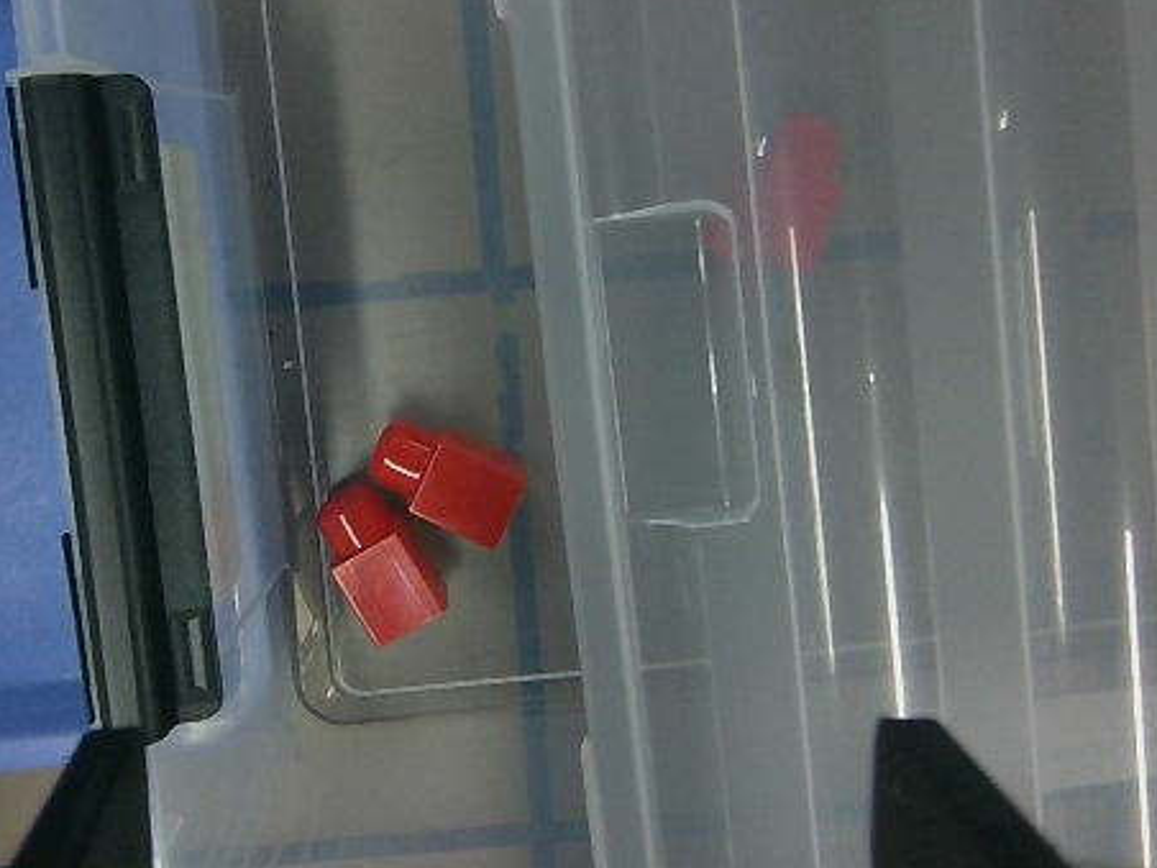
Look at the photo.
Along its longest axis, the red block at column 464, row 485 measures 5.6 centimeters.
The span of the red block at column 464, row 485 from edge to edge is 3.4 centimeters.
